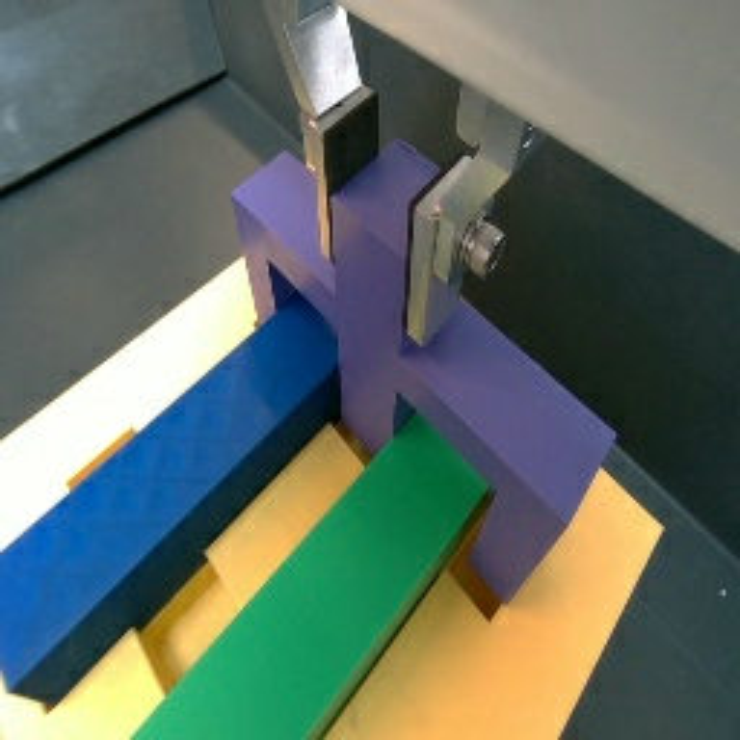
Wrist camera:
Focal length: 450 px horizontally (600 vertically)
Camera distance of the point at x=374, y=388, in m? 0.172
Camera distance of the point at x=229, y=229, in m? 0.352
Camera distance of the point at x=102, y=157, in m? 0.389
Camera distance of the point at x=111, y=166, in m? 0.384
